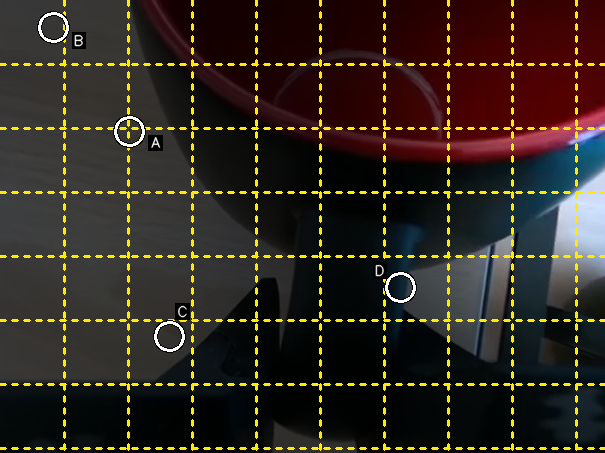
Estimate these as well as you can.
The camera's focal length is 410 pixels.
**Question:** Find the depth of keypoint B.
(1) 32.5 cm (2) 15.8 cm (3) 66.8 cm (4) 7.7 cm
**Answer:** 1

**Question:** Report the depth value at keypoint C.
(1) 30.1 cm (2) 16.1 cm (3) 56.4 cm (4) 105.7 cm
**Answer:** 1

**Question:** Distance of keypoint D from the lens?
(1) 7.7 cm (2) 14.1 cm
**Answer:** 1

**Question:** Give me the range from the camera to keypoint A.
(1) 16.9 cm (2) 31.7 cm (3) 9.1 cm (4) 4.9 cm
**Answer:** 2

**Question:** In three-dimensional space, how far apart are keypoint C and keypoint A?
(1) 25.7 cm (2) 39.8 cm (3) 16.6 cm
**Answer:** 3

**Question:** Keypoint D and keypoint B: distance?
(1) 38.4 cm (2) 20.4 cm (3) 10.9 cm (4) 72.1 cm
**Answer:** 1

